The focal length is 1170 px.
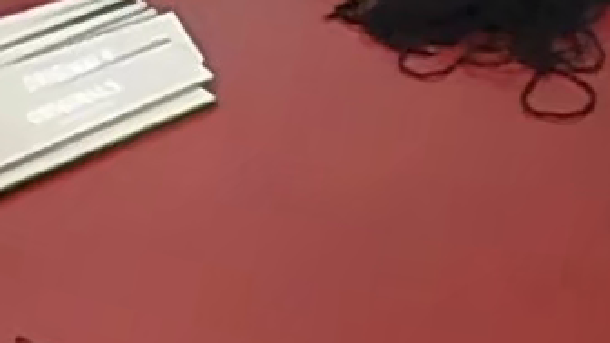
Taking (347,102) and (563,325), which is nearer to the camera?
(563,325)

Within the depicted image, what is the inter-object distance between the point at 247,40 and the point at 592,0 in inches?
6.62

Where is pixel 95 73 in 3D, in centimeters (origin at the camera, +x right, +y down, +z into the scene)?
(-9.4, -4.4, 52.3)

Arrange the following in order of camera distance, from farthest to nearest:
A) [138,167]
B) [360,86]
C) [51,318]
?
[360,86]
[138,167]
[51,318]

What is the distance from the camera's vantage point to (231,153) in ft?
1.602

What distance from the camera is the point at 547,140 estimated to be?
49.4cm

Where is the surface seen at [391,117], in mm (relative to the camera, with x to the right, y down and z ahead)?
(37, -24, 512)

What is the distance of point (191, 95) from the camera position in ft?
1.706

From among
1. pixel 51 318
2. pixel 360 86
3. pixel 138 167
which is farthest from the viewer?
pixel 360 86

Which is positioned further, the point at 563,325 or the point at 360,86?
the point at 360,86

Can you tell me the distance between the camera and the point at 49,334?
0.398 meters

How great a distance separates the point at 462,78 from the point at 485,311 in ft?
0.475

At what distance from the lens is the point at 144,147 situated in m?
0.491

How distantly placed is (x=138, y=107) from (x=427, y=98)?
12.7 cm

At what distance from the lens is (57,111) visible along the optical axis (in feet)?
1.646

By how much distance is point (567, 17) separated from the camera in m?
0.570

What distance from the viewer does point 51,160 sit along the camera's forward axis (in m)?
0.481

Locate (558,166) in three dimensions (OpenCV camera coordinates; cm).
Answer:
(10.2, -0.2, 48.1)

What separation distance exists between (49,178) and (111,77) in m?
0.069

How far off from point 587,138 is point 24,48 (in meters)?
0.254

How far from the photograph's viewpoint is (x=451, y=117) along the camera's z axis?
0.512m

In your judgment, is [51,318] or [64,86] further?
[64,86]
